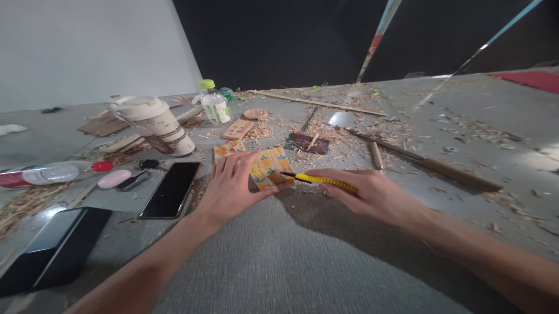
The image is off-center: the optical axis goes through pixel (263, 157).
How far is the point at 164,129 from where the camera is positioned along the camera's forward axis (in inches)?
11.29

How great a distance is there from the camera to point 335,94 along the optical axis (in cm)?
60.6

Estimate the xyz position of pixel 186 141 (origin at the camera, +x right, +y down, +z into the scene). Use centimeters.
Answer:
(-19.9, -5.3, 35.4)

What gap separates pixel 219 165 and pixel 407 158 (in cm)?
43.3

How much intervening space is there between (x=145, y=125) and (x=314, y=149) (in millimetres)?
376

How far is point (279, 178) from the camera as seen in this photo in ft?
0.913

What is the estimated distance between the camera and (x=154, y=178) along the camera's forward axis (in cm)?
34.1

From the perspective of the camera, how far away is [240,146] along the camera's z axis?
37.8 cm

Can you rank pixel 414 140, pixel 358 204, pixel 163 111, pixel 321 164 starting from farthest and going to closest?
pixel 414 140, pixel 321 164, pixel 163 111, pixel 358 204

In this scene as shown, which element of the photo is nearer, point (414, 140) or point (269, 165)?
point (269, 165)

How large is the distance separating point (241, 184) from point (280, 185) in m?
0.094

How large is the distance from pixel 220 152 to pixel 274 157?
15.9 centimetres

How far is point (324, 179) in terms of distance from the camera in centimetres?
22.6

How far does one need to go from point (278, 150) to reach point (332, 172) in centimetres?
12.0

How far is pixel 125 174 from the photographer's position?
333mm

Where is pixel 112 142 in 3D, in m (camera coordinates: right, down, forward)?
(-0.496, -0.062, 0.450)

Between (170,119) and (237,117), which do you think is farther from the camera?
(237,117)

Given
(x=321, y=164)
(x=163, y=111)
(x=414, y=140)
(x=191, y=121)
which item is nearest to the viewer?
(x=163, y=111)

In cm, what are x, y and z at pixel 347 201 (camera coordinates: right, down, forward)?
(11.5, 8.1, 18.8)

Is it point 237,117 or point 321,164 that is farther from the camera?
point 237,117

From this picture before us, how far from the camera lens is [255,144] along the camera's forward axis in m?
0.398

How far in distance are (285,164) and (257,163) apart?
5.8 centimetres

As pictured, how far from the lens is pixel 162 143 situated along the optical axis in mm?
306
